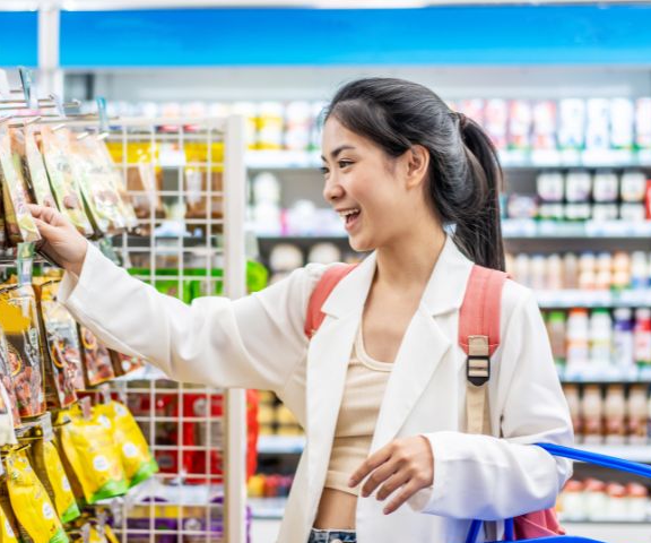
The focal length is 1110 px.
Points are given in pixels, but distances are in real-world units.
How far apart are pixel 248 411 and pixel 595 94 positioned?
293cm

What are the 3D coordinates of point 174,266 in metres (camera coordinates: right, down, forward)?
(-0.43, -0.01, 3.12)

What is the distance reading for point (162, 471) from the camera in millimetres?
3167

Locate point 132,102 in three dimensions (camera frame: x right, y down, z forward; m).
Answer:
(-0.97, -0.85, 5.58)

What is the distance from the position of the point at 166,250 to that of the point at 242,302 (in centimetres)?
80

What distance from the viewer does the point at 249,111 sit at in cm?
521

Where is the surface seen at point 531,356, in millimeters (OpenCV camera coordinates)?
(371, 153, 2007)

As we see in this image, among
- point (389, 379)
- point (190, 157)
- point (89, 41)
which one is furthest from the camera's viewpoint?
point (89, 41)

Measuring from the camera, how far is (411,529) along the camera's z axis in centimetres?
199

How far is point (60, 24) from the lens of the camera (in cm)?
496

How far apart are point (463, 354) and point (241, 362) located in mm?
485

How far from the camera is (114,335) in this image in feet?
7.01

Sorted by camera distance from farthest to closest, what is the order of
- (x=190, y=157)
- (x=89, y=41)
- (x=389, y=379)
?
(x=89, y=41), (x=190, y=157), (x=389, y=379)

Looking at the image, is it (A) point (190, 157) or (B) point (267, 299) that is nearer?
(B) point (267, 299)

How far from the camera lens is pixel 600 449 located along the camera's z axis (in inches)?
205

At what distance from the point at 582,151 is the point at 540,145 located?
0.19m

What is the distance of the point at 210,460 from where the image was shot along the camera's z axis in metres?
3.16

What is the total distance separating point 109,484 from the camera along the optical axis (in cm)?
249

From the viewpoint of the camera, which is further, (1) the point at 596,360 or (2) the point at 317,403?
(1) the point at 596,360

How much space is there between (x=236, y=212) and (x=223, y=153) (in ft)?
0.66

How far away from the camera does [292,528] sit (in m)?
2.06

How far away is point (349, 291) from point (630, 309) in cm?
348
